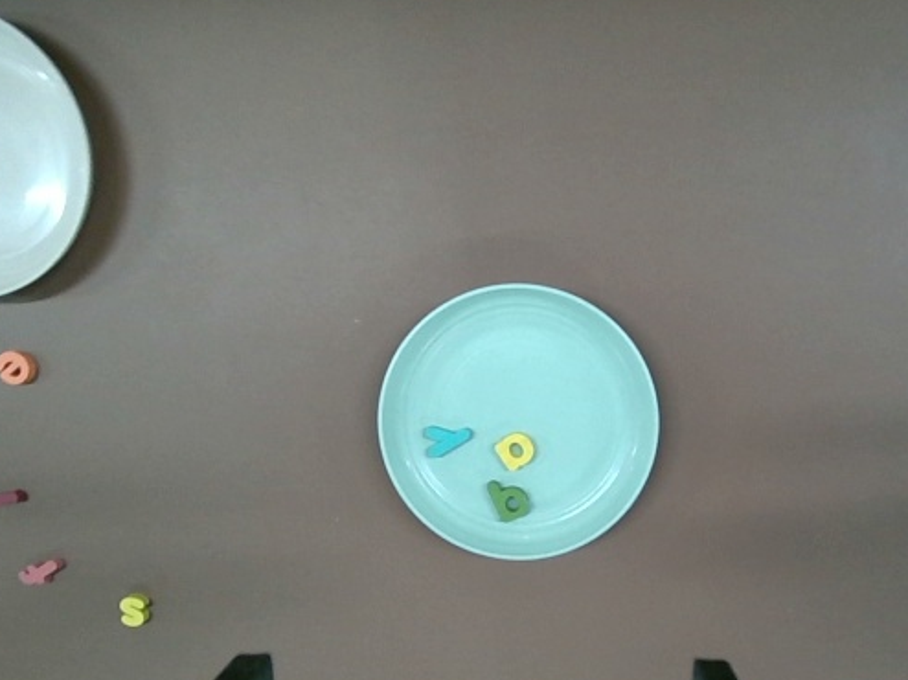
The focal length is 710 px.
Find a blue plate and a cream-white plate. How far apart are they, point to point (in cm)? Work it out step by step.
Blue plate: pixel (508, 359), depth ≈ 51.4 cm
Cream-white plate: pixel (13, 127), depth ≈ 51.0 cm
Offset in the image plane ≈ 39.5 cm
Depth offset = 51.4 - 51.0 = 0.4 cm
Distance = sqrt(offset in the image plane^2 + depth offset^2) = sqrt(39.5^2 + 0.4^2) = 39.5 cm
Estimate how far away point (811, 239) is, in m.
0.49
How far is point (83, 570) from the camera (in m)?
0.57
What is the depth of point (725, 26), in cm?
47.6
